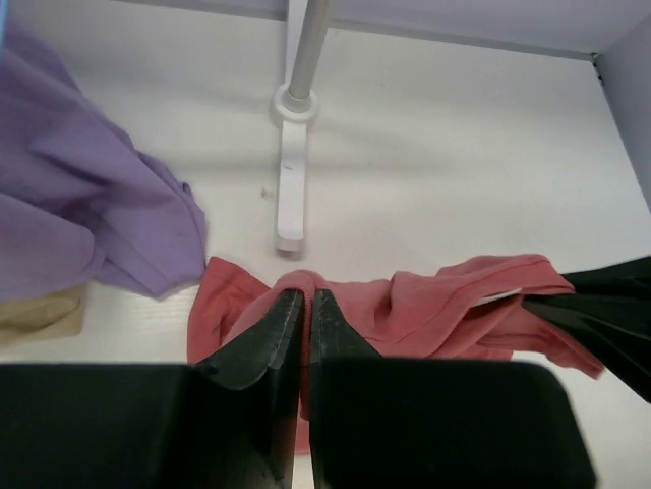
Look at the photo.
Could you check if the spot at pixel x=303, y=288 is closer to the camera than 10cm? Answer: No
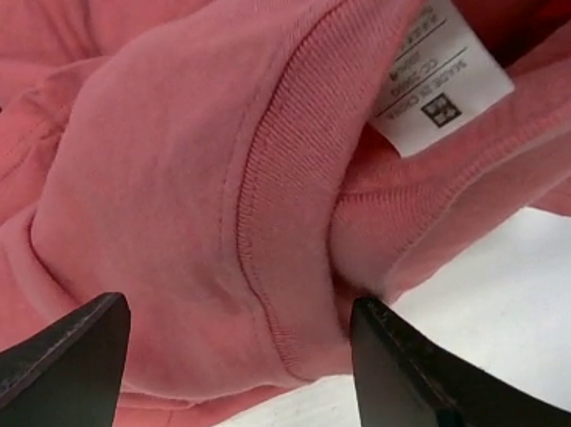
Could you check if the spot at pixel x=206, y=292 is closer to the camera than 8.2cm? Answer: No
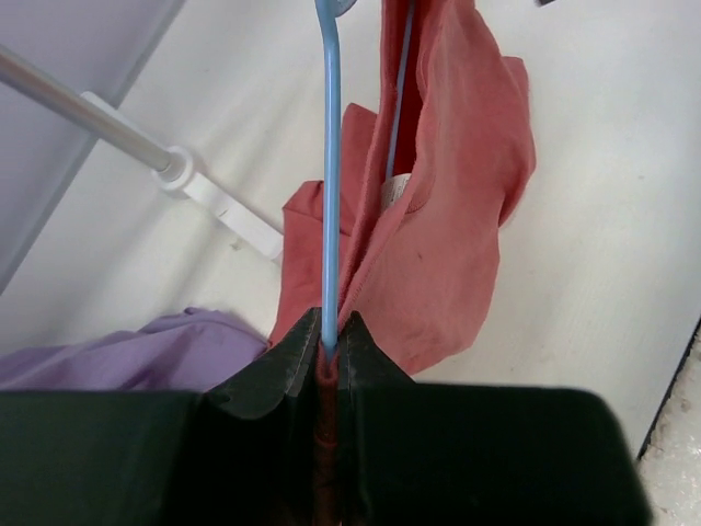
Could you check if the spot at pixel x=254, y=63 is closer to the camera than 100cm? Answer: Yes
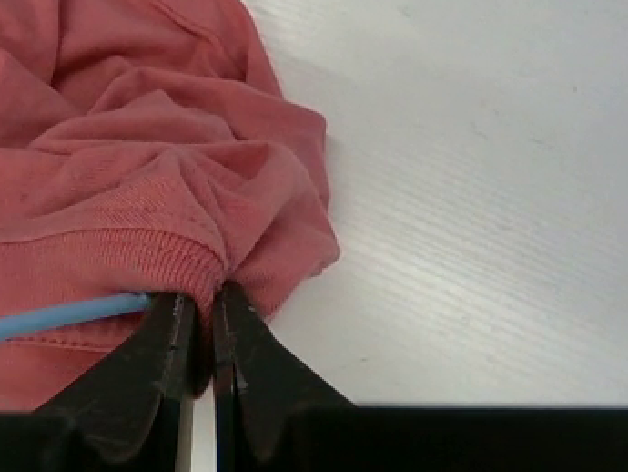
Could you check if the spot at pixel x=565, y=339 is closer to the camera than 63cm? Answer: Yes
